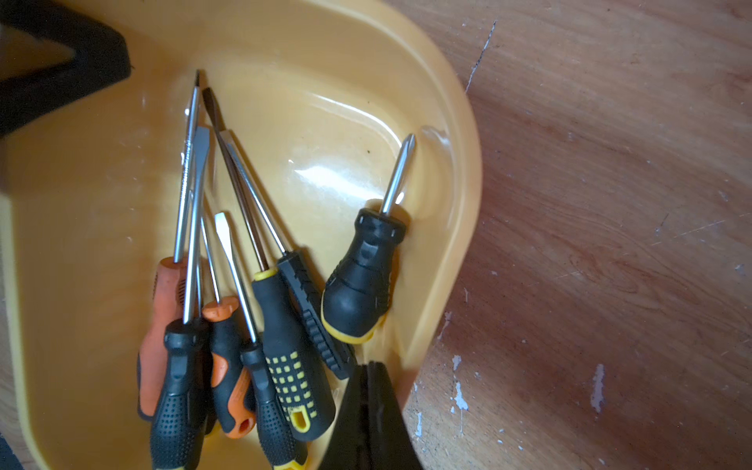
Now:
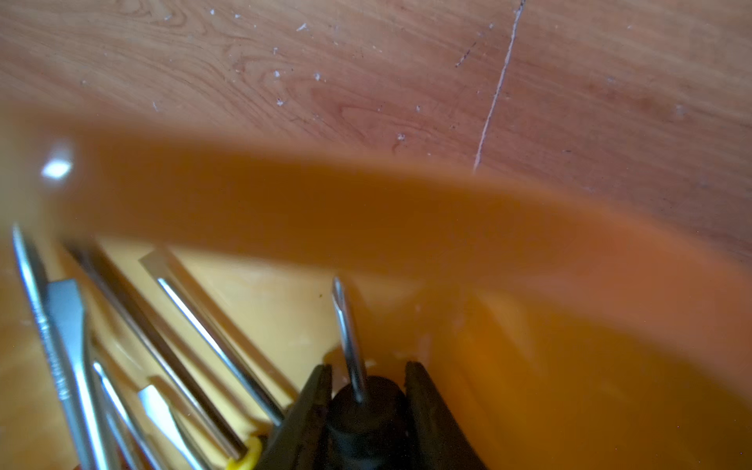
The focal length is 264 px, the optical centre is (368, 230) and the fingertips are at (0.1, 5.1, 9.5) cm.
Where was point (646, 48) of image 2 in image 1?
[550, 98]
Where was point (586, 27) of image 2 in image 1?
[515, 82]
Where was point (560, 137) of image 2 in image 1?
[494, 143]
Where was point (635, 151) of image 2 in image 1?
[541, 156]
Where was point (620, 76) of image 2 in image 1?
[534, 111]
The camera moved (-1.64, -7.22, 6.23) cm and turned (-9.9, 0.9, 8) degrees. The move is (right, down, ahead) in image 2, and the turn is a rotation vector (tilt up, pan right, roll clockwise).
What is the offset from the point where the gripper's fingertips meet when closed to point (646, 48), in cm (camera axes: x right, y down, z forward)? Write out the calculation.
Match in image 1: (550, 98)
Lens distortion: small
Without the rotation = (550, 98) rotated by (9.9, -0.9, -8) degrees = (540, 9)
Shift in x = 540 - 646 = -106 px
Pixels from centre = 540 - 368 = 172 px
Depth = (focal length * move right - pixels from centre * move ahead) / shift = (264 * (-1.64) - 172 * 6.23) / (-106) = (-432.96 - 1071.56) / (-106) = -1504.52 / (-106) = 14.2 cm
Right of the camera: about 15.0 cm
Down from the camera: about -9.1 cm
From the fingertips = (right, down, depth) - fingertips = (15.0, -9.1, 14.2) - (0.1, 5.1, 9.5) = (14.9, -14.2, 4.7) cm
Between the fingers? no
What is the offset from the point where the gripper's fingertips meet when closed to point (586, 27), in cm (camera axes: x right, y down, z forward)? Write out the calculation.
Match in image 1: (515, 82)
Lens distortion: small
Without the rotation = (515, 82) rotated by (9.9, -0.9, -8) degrees = (501, -6)
Shift in x = 501 - 586 = -85 px
Pixels from centre = 501 - 368 = 133 px
Depth = (focal length * move right - pixels from centre * move ahead) / shift = (264 * (-1.64) - 133 * 6.23) / (-85) = (-432.96 - 828.59) / (-85) = -1261.55 / (-85) = 14.8 cm
Right of the camera: about 12.3 cm
Down from the camera: about -10.7 cm
From the fingertips = (right, down, depth) - fingertips = (12.3, -10.7, 14.8) - (0.1, 5.1, 9.5) = (12.2, -15.8, 5.3) cm
Between the fingers? no
